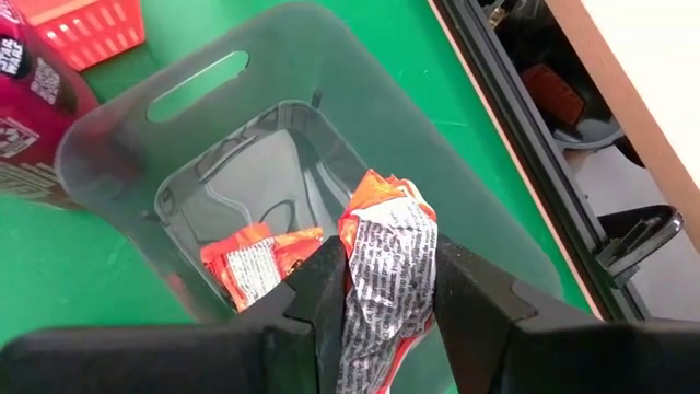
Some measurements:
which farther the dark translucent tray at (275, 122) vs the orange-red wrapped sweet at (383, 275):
The dark translucent tray
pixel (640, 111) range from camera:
27.8 cm
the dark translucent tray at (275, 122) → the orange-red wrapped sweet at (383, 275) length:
17.3 cm
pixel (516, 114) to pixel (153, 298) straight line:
26.9 cm
